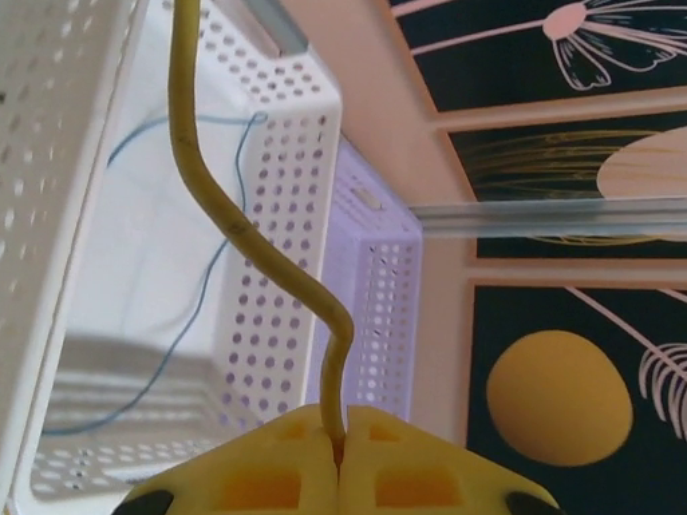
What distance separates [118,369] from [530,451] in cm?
58.8

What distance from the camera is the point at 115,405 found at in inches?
12.60

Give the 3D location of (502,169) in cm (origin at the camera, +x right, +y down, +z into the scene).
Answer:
(20.9, -11.7, 70.0)

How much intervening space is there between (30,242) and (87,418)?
0.142 meters

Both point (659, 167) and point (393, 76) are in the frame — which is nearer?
point (393, 76)

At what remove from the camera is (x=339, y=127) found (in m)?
0.420

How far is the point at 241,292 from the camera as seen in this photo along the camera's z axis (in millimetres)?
412

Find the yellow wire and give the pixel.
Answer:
(201,178)

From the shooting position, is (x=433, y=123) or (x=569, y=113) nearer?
(x=569, y=113)

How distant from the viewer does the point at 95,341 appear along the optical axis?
0.307m

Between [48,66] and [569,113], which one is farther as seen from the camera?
[569,113]

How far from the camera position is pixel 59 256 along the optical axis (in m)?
0.197

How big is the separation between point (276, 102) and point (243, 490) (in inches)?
15.33

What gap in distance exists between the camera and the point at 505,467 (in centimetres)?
72.6

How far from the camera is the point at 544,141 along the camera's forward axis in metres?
0.622

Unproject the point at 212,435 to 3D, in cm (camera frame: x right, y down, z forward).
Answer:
(-9.4, 12.7, 37.8)

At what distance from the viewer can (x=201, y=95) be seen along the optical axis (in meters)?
0.384

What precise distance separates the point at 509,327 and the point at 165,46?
613 mm

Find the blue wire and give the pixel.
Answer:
(196,306)
